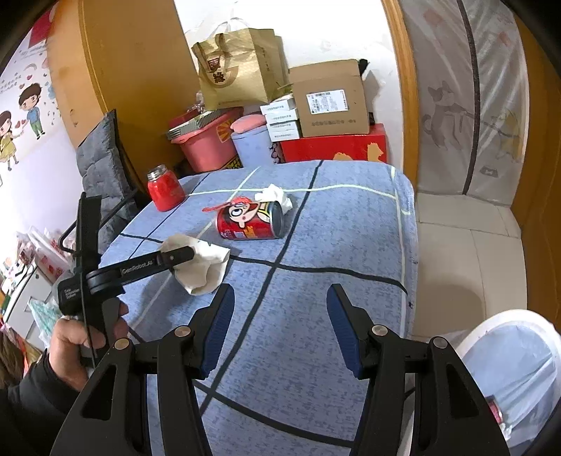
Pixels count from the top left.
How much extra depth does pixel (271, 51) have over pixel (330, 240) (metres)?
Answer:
0.327
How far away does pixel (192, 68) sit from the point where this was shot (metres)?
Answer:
0.814
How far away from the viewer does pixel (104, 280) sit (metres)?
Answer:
0.142
